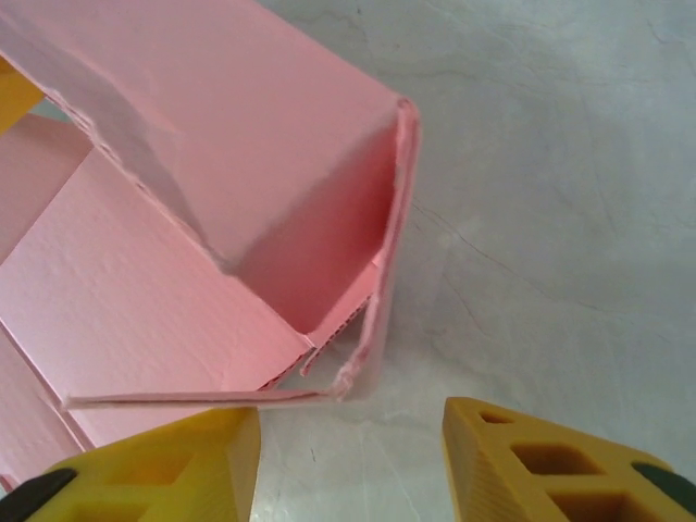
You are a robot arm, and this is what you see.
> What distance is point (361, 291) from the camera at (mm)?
169 mm
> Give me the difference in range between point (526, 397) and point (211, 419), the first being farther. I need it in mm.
74 mm
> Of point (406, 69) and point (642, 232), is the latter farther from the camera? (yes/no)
no
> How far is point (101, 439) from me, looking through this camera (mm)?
185 mm
